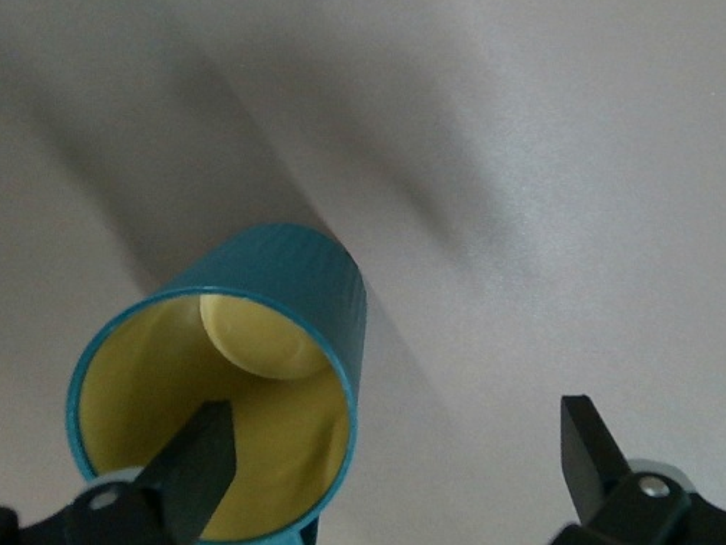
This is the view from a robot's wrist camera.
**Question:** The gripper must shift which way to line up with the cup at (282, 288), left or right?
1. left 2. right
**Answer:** 1

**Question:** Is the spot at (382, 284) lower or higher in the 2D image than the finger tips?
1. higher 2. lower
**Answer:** 1

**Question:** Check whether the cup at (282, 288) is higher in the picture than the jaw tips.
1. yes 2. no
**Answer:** 1

